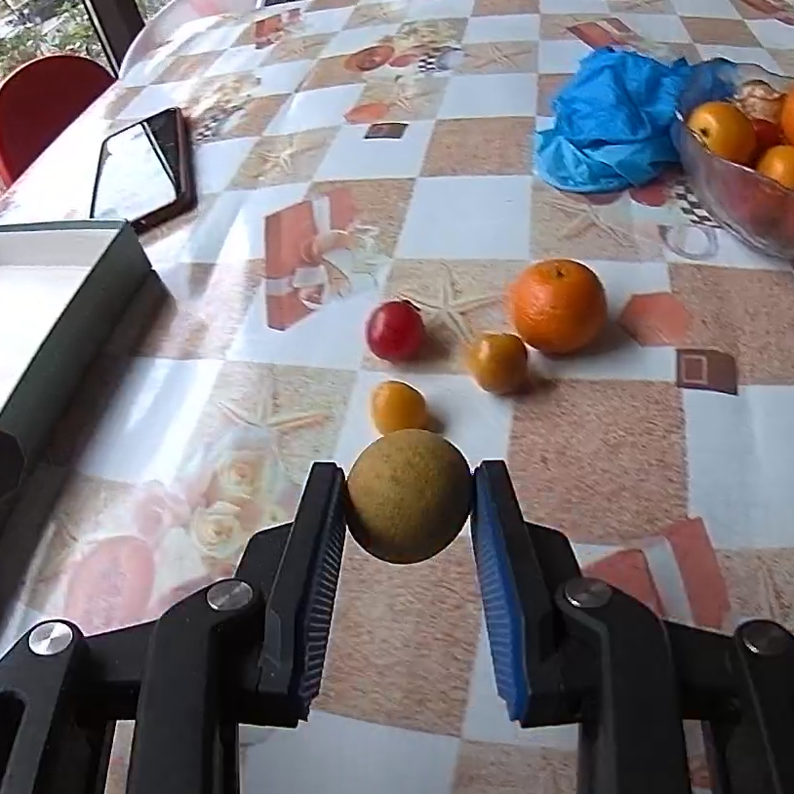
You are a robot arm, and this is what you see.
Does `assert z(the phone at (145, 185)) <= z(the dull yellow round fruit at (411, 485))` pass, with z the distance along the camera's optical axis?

no

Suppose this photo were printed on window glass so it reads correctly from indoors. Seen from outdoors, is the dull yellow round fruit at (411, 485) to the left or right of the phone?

left

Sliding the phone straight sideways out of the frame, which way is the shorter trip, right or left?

left

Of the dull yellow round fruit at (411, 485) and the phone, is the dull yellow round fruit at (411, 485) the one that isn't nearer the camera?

no

